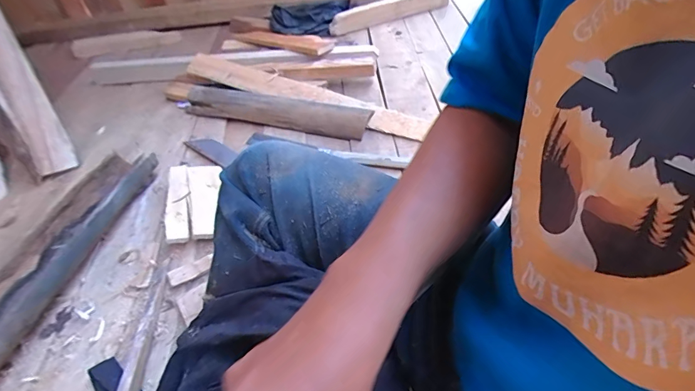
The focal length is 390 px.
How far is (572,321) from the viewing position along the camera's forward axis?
197 mm

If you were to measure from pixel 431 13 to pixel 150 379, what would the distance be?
1.18m

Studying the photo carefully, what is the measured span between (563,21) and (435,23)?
1063 millimetres

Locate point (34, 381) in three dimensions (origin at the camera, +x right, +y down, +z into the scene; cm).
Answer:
(-39.5, 23.5, 49.2)

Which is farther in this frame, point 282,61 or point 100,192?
point 282,61

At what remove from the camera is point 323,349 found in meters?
0.20

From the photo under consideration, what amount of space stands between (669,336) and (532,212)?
0.275ft

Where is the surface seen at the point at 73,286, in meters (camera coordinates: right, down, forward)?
(-0.412, 0.136, 0.586)

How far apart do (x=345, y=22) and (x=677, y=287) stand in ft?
3.83

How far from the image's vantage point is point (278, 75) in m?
0.93

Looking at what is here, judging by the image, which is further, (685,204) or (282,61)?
(282,61)

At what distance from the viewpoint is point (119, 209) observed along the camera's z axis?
0.67 m

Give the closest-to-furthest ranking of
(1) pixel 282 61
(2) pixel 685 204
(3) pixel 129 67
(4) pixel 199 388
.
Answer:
(2) pixel 685 204, (4) pixel 199 388, (1) pixel 282 61, (3) pixel 129 67

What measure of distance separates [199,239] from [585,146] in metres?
0.57

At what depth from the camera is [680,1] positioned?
144 millimetres

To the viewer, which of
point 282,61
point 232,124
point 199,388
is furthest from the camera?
point 282,61

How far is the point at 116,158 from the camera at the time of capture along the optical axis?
0.73 m

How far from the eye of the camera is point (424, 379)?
0.31 m

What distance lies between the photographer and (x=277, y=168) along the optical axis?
426 mm

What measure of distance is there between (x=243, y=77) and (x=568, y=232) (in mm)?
891

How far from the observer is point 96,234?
63.7 centimetres

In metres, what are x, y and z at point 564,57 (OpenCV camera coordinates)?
(0.113, -0.072, 0.203)

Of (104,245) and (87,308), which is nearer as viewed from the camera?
(87,308)
